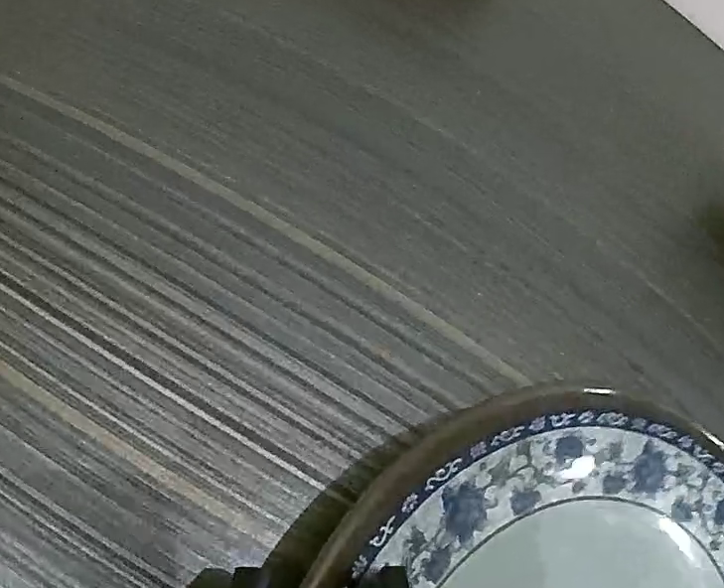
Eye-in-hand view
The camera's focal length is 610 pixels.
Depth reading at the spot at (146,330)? Seen from the camera, the spot at (146,330) lies at a depth of 15.6 cm.
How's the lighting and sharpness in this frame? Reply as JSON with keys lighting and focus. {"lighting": "dim with bright glare spots", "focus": "slightly soft"}
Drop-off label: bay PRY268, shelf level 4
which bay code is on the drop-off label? The drop-off bay is PRY268.
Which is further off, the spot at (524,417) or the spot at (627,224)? Between the spot at (627,224) and the spot at (524,417), the one that lies farther from the camera is the spot at (627,224).
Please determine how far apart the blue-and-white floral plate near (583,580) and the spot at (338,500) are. The direct distance between the blue-and-white floral plate near (583,580) and the spot at (338,500) works out to 7.9 cm.
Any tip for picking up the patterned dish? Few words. Grip the rim gently, keep level
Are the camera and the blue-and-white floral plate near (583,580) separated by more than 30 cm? Nope
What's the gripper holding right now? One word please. Nothing
